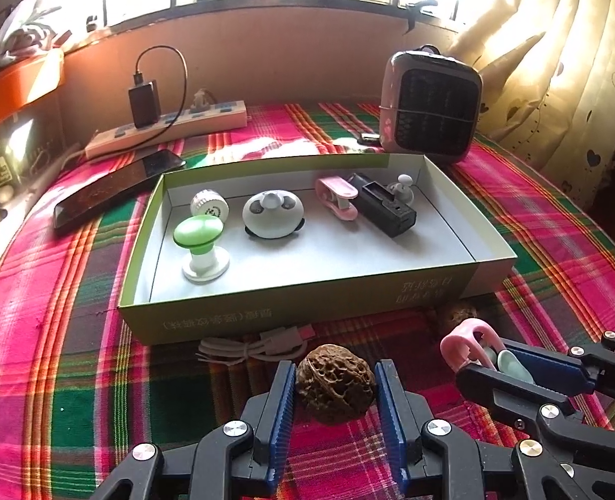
- Tell me the distance from the camera to the spot at pixel (213, 424). Reply in plain English.
- The camera sees the spot at pixel (213, 424) at a depth of 12.9 cm.
- Distance from the spot at pixel (249, 135) to the spot at pixel (392, 253)? Reply in plain English.
- The spot at pixel (392, 253) and the spot at pixel (249, 135) are 27.3 cm apart.
- What is the true 3D distance from the spot at pixel (499, 252) to the spot at pixel (213, 424)? Reply in plain English.
- The spot at pixel (213, 424) lies at a distance from the spot at pixel (499, 252) of about 20.9 cm.
- distance camera the spot at pixel (139, 415)
Reply in plain English.
- The spot at pixel (139, 415) appears at a camera distance of 12.8 cm.
- Depth estimate for the spot at pixel (249, 135), please. Reply in plain English.
- From the lens, the spot at pixel (249, 135) is about 39.3 cm away.
- In three-dimensional space, how far apart are the spot at pixel (382, 301) and the spot at pixel (521, 362)? Reply in plain English.
- As the crow flies, the spot at pixel (382, 301) to the spot at pixel (521, 362) is 8.3 cm.
- Which of the spot at pixel (382, 301) and the spot at pixel (392, 253) is at the greater distance from the camera? Reply in plain English.
- Given the spot at pixel (382, 301) and the spot at pixel (392, 253), the farther one from the lens is the spot at pixel (392, 253).
- What's the distance to the spot at pixel (499, 252) from the camera position? Reply in plain English.
- The distance from the camera to the spot at pixel (499, 252) comes out to 18.7 cm.
